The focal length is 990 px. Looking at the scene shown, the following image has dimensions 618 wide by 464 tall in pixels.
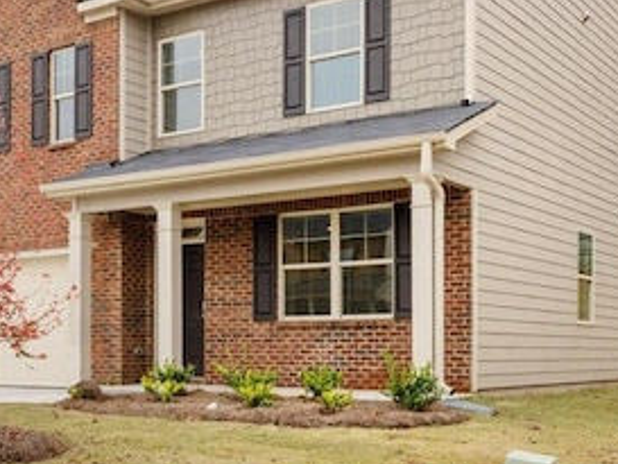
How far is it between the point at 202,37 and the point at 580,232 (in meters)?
6.46

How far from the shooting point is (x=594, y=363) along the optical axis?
1593 centimetres

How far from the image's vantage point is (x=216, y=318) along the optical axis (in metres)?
14.0

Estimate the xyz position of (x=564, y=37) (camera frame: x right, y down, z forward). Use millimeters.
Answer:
(3752, -2896, 15346)

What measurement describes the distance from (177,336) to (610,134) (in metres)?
8.27

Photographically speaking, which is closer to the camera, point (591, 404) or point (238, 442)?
point (238, 442)

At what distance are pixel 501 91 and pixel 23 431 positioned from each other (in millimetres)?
7735

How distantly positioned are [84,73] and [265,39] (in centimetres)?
300

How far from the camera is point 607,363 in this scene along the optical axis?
16420 millimetres

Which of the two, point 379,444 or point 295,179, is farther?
point 295,179

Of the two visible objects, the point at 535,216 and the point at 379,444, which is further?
the point at 535,216

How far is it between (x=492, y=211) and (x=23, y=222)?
7.40 metres

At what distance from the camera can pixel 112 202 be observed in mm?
13855

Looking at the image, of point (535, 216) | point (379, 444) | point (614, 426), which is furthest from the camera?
point (535, 216)

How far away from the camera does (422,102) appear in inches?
510

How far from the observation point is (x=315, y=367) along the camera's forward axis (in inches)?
514

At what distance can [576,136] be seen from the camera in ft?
51.2

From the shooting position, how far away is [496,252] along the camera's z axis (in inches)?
505

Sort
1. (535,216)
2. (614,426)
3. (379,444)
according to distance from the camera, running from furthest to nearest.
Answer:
(535,216), (614,426), (379,444)

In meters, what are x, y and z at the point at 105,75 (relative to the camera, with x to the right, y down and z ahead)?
(-3.15, -2.42, 15.01)

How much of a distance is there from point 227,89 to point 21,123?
3.74 metres

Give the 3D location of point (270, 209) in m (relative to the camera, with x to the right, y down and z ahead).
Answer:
(-0.54, -0.31, 13.56)

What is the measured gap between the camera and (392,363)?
11710 millimetres
